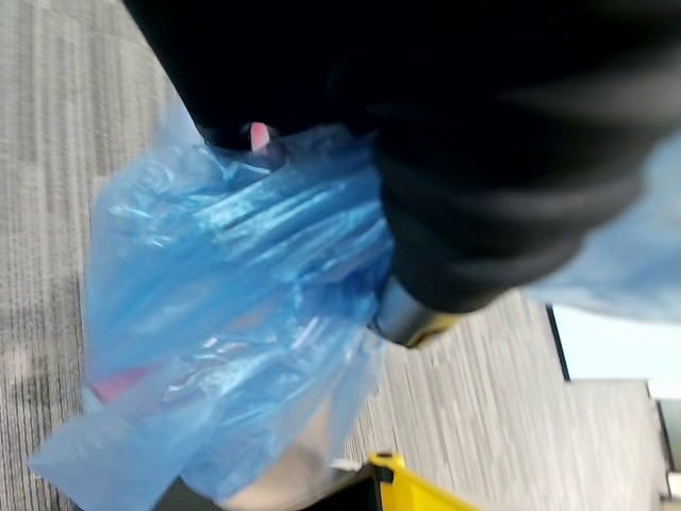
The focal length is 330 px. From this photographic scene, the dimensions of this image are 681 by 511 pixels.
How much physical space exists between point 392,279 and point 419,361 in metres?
0.866

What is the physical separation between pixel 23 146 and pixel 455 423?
107.8 centimetres

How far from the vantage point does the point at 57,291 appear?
452 millimetres

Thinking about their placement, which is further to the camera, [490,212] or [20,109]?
[20,109]

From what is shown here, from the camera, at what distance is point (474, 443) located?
0.973 m

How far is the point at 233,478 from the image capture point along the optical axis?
12.9 centimetres

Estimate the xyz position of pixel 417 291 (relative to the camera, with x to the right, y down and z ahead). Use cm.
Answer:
(1.8, 0.4, 8.6)

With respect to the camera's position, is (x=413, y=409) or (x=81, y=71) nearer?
(x=81, y=71)

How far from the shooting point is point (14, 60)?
46.0 cm

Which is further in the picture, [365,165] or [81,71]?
[81,71]

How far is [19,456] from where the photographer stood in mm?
403

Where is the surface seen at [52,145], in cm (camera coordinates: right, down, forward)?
(-42.1, -18.4, 47.5)

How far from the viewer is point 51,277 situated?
1.478ft

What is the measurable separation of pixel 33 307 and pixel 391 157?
56.2 centimetres

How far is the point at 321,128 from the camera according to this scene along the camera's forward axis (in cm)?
9.5

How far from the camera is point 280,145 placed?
10.2 centimetres

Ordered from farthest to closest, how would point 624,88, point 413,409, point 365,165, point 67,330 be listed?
point 413,409 → point 67,330 → point 365,165 → point 624,88

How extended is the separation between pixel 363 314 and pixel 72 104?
629mm

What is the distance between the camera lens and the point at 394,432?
811 mm

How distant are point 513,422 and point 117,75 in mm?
1347

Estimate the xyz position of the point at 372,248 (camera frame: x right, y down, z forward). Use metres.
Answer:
(0.008, -0.008, 0.102)

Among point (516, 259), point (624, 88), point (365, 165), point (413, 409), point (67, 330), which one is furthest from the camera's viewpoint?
point (413, 409)

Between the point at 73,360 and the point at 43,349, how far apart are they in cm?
3.7
